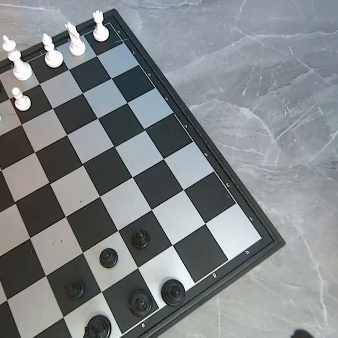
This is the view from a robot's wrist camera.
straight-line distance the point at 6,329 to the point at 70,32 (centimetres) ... 27.5
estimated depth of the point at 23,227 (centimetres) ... 26.2
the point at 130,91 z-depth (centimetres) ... 32.5
